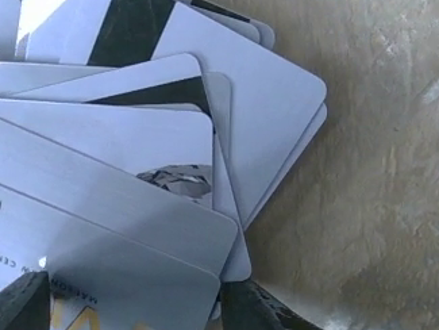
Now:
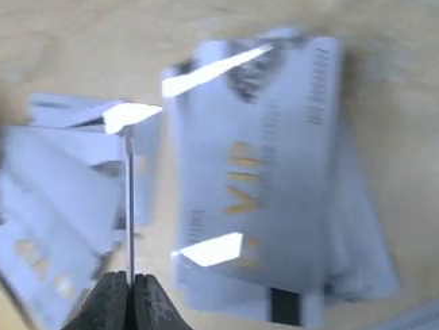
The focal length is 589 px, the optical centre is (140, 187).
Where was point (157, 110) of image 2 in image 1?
out of view
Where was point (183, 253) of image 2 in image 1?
out of view
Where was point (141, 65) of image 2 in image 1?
out of view
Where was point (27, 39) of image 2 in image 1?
out of view
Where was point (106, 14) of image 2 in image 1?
out of view
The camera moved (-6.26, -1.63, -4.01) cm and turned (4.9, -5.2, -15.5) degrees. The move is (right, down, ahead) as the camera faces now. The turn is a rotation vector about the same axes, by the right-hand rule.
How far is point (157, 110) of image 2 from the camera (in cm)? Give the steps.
In image 1: out of view, so can't triangulate
Depth ≈ 25.7 cm
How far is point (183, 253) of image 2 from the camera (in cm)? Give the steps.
In image 1: out of view, so can't triangulate
Depth ≈ 22.7 cm
